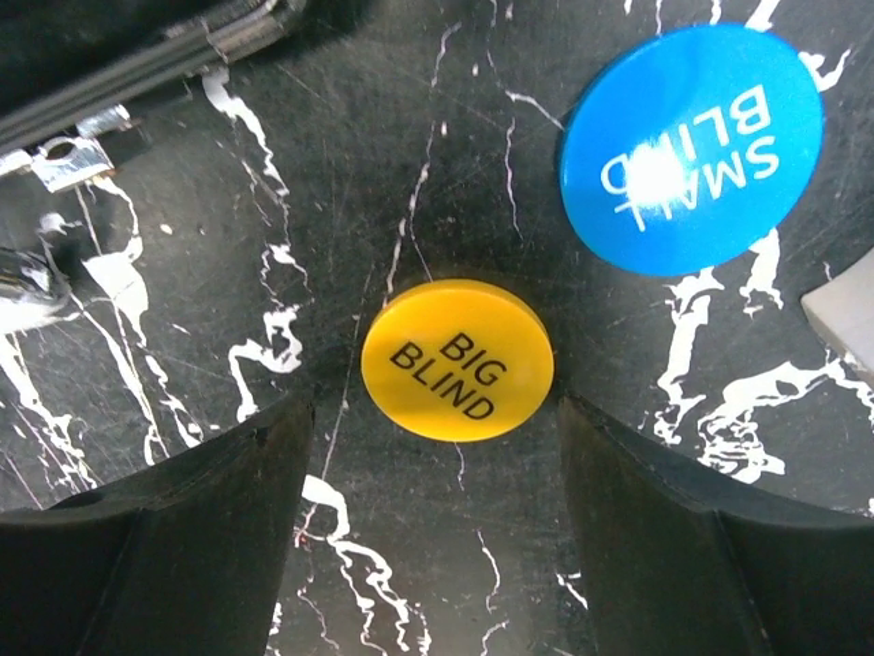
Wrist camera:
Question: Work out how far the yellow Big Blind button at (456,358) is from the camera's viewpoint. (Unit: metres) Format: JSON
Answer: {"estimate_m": 0.137}

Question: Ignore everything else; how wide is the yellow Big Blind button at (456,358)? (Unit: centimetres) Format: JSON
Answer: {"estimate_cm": 4.9}

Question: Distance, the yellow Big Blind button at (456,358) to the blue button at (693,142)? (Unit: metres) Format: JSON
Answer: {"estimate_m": 0.071}

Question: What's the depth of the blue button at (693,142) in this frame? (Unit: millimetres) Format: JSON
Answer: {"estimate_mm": 105}

